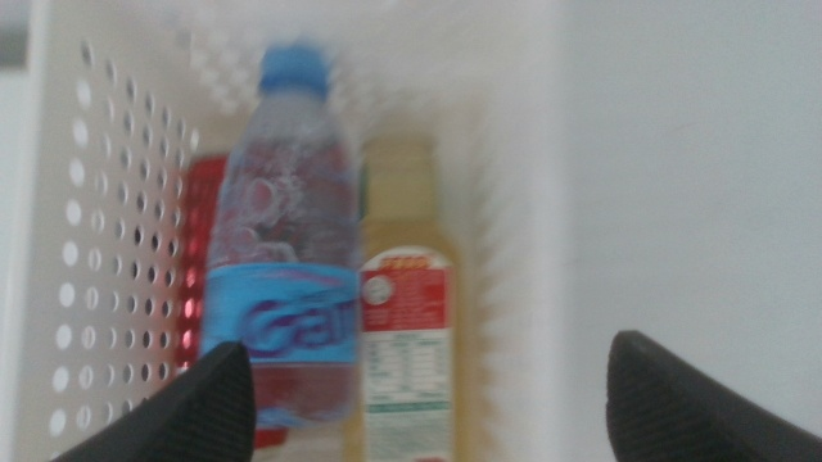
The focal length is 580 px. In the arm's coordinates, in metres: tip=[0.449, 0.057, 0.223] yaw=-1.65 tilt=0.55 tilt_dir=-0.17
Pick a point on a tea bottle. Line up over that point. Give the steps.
Tea bottle: pixel (410, 320)
Where the gripper would land: (408, 360)
Error right in the picture ≈ 0.002 m
Error up in the picture ≈ 0.017 m
Picture right, in the arm's axes = (cos(yaw), sin(yaw)) = (cos(-1.65), sin(-1.65)) = (-0.079, -0.997)
Picture up, in the arm's axes = (-sin(yaw), cos(yaw)) = (0.997, -0.079)
Move = error right * picture right + error up * picture up = 0.002 * (-0.079, -0.997) + 0.017 * (0.997, -0.079) = (0.017, -0.003) m
New position = tip + move = (0.449, 0.057) + (0.017, -0.003) = (0.466, 0.054) m
Length of the move = sqrt(0.017^2 + (-0.003)^2) = 0.017 m
Lined up to begin with (within 0.02 m)? 0.017 < 0.02, so yes
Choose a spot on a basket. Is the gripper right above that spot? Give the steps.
Basket: pixel (77, 257)
Where the gripper would land: (408, 360)
Error right in the picture ≈ -0.125 m
Error up in the picture ≈ 0.043 m
Picture right, in the arm's axes = (cos(yaw), sin(yaw)) = (cos(-1.65), sin(-1.65)) = (-0.079, -0.997)
Picture up, in the arm's axes = (-sin(yaw), cos(yaw)) = (0.997, -0.079)
Move = error right * picture right + error up * picture up = -0.125 * (-0.079, -0.997) + 0.043 * (0.997, -0.079) = (0.053, 0.121) m
New position = tip + move = (0.449, 0.057) + (0.053, 0.121) = (0.502, 0.178) m
Length of the move = sqrt(0.053^2 + 0.121^2) = 0.132 m
Lined up (within 0.02 m)? 0.132 >= 0.02, so no
